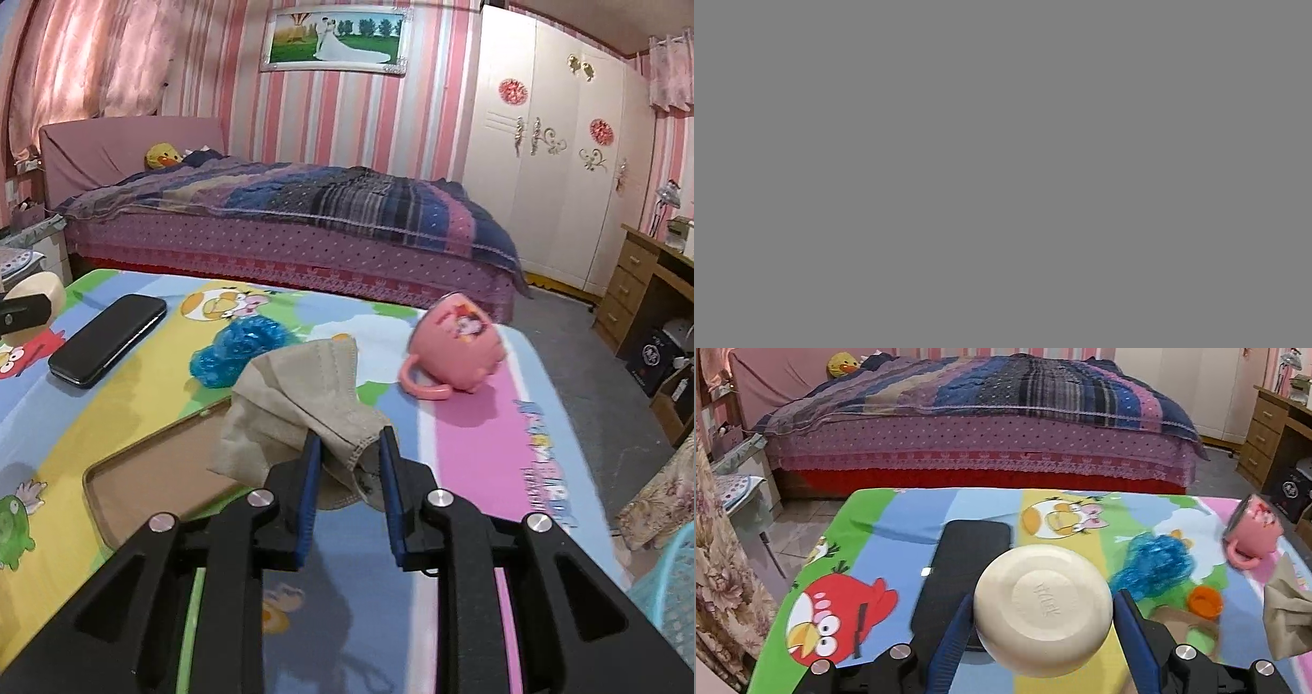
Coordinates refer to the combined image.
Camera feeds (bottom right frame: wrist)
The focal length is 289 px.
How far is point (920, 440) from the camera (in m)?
0.99
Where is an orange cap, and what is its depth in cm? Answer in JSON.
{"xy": [1205, 602], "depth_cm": 25.6}
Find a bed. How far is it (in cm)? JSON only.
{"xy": [973, 416], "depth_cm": 94.5}
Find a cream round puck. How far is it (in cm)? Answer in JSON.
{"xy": [1042, 608], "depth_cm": 10.4}
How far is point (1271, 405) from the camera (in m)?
1.43
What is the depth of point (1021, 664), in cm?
9.6
